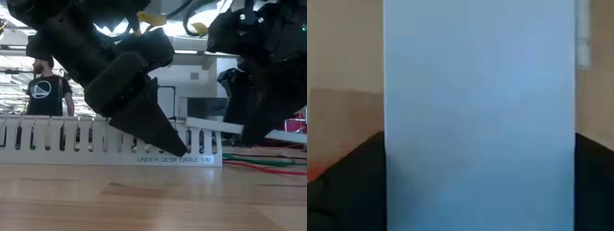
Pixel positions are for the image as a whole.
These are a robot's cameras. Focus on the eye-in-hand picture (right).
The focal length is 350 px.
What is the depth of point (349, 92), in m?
0.128
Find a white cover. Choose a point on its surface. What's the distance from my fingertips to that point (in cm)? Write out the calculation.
Where the fingertips would meet: pixel (482, 152), depth ≈ 10.9 cm
White cover: pixel (480, 92), depth ≈ 8.7 cm
Ahead = object depth - fingertip depth = 8.7 - 10.9 = -2.2 cm
Right of the fingertips ≈ -0.3 cm
Down from the fingertips ≈ -1.9 cm
Total distance = √(ahead² + right² + down²) = √((-2.2)² + (-0.3)² + (-1.9)²) = 2.9 cm
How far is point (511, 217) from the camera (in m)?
0.087
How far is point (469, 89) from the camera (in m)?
0.087
